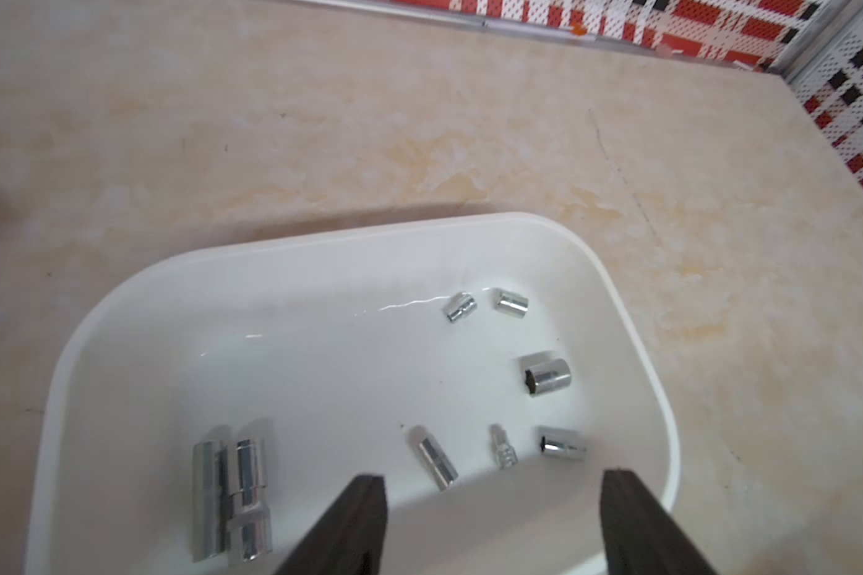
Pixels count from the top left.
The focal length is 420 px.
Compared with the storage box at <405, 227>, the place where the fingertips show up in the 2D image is lower.
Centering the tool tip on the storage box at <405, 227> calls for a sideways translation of 5 centimetres to the left.
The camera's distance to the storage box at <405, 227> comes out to 22 centimetres.
